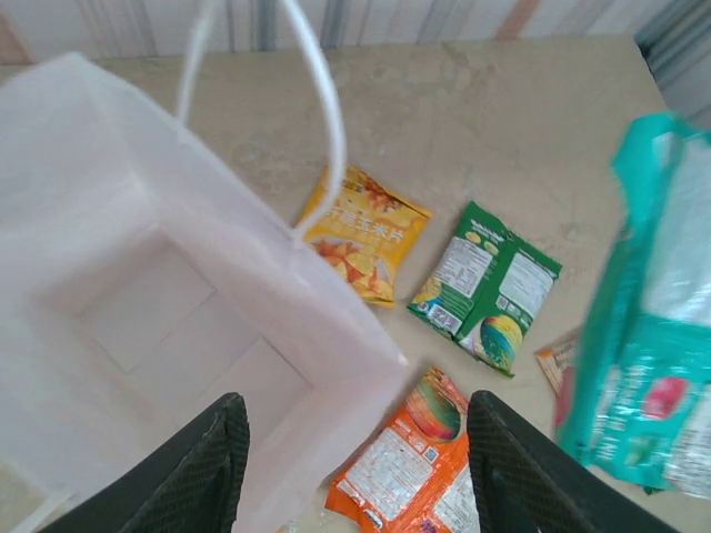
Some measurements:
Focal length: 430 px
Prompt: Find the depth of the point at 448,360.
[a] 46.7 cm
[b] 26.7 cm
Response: a

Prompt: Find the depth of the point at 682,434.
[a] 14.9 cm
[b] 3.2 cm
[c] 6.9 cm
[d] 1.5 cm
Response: a

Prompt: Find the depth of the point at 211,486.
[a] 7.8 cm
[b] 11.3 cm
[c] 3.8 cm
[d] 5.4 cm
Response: a

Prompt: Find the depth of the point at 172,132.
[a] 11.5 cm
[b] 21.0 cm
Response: b

